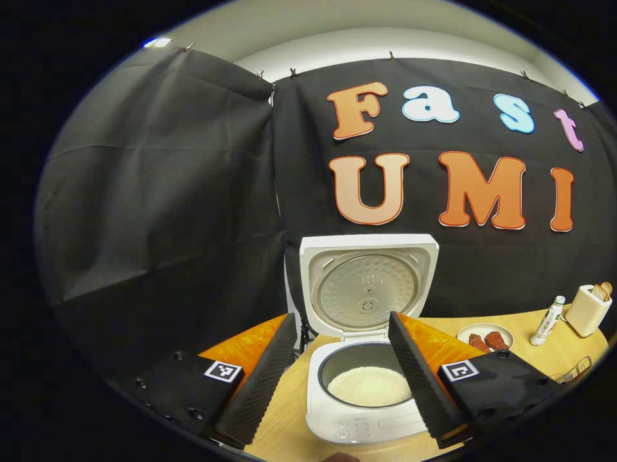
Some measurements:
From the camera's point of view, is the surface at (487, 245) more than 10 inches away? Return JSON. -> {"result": true}
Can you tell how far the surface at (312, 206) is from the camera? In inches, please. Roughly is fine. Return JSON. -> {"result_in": 39}
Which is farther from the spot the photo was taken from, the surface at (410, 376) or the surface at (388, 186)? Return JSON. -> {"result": "surface at (388, 186)"}
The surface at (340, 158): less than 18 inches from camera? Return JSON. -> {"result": false}
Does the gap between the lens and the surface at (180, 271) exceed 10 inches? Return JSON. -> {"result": true}
